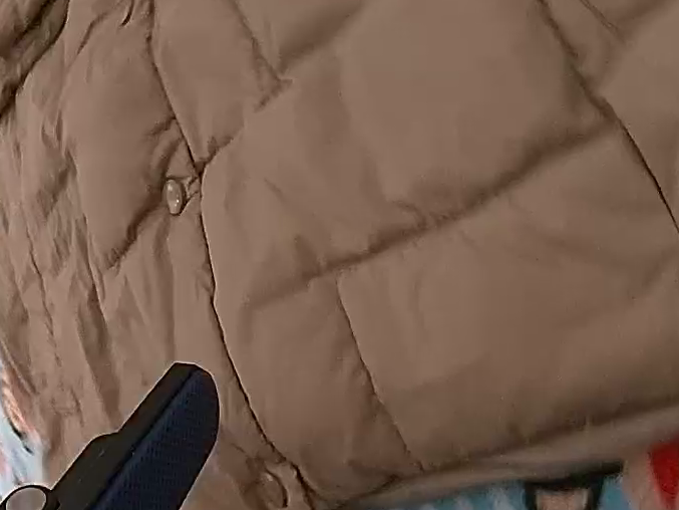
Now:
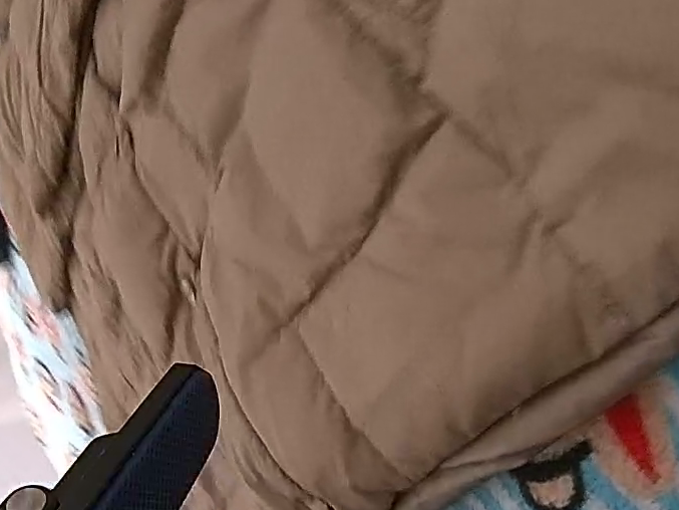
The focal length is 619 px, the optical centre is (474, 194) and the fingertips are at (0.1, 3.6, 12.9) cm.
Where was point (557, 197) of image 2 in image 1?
out of view
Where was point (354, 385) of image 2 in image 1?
[400, 360]
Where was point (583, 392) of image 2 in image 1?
[663, 421]
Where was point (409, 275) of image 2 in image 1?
[513, 268]
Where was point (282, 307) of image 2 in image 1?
[324, 255]
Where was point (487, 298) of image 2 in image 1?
[601, 314]
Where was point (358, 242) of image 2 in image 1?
[452, 216]
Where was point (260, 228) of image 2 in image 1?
[324, 163]
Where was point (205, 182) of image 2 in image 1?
[251, 89]
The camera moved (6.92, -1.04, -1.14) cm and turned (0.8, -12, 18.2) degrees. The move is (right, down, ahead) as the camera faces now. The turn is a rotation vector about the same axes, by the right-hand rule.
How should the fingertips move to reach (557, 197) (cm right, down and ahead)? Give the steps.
Same point in image 1: out of view, so can't triangulate
Depth ≈ 14.0 cm
Right of the camera = (x - centre x) × depth / focal length = (557 - 474) × 14.0 / 619 = 1.9 cm
Down from the camera = (y - centre y) × depth / focal length = (197 - 194) × 14.0 / 619 = 0.1 cm
Offset = (right, down, depth) - fingertips = (1.9, 0.1, 14.0) - (0.1, 3.6, 12.9) = (1.8, -3.5, 1.1) cm
Would closing now pinch that exact spot? no
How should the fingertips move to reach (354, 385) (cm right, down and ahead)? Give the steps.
Same point in image 1: (400, 360)
Lens distortion: small
With the camera's turn undone = (400, 360) rotated by (-0.8, 12, -18.2) degrees = (586, 365)
Disparity in x = 586 - 354 = 232 px
Pixels from centre = 586 - 474 = 112 px
Depth = (focal length × move right - pixels from centre × move ahead) / disparity = (619 × 6.92 - 112 × (-1.14)) / 232 = (4283.48 - (-127.68)) / 232 = 4411.16 / 232 = 19.0 cm
Right of the camera ≈ -3.9 cm
Down from the camera ≈ 6.1 cm
Offset = (right, down, depth) - fingertips = (-3.9, 6.1, 19.0) - (0.1, 3.6, 12.9) = (-4.0, 2.5, 6.1) cm
Would closing now pinch that exact spot? no
